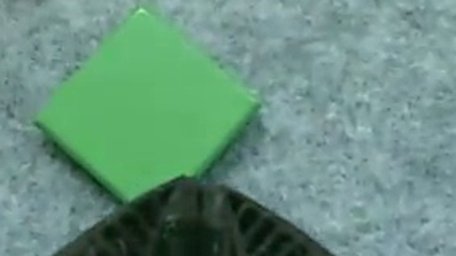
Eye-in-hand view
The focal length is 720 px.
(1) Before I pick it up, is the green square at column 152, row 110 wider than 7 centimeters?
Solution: No
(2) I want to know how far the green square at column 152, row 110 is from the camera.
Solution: 15.7 centimeters
